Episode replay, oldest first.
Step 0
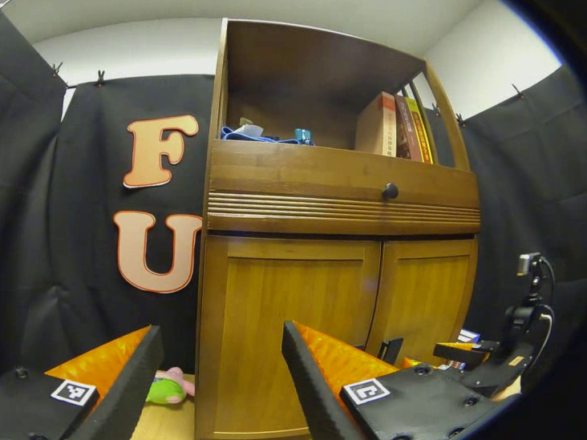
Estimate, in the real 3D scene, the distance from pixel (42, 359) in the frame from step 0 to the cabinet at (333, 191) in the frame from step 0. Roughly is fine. 1.01m
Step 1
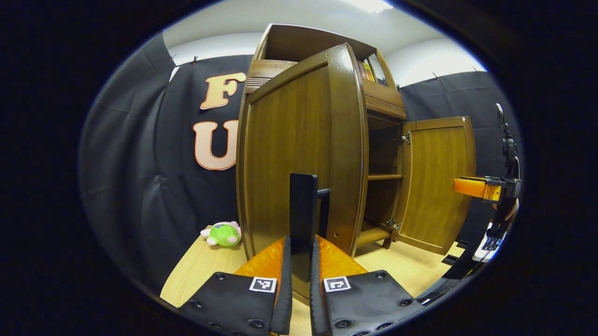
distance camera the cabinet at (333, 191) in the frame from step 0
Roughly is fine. 0.38m
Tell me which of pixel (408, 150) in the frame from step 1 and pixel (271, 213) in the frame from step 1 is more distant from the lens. Pixel (408, 150) in the frame from step 1
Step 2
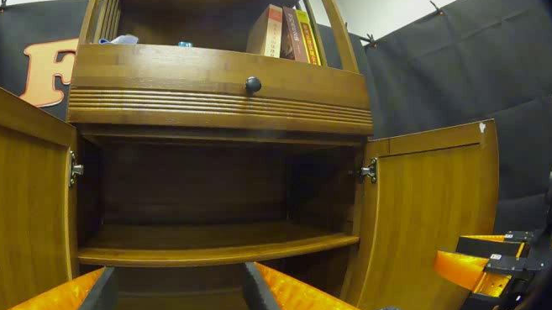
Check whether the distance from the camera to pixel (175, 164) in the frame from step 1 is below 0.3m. Nope
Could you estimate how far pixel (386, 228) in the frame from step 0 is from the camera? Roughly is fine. 0.39m
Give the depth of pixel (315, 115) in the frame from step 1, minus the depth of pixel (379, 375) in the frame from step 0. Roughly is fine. 0.08m
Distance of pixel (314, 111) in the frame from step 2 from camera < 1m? Yep
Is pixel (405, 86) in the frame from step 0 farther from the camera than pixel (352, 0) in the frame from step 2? Nope
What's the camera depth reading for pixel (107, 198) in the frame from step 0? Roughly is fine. 0.70m
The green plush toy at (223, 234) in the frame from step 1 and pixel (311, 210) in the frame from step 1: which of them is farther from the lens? The green plush toy at (223, 234) in the frame from step 1
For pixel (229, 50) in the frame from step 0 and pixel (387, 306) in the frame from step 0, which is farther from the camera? Pixel (229, 50) in the frame from step 0
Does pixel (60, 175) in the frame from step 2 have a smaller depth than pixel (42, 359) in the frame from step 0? Yep
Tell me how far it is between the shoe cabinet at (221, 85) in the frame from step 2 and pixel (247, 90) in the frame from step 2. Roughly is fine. 0.04m
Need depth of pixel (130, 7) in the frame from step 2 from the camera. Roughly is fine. 0.66m
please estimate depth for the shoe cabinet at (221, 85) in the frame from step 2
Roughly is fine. 0.40m
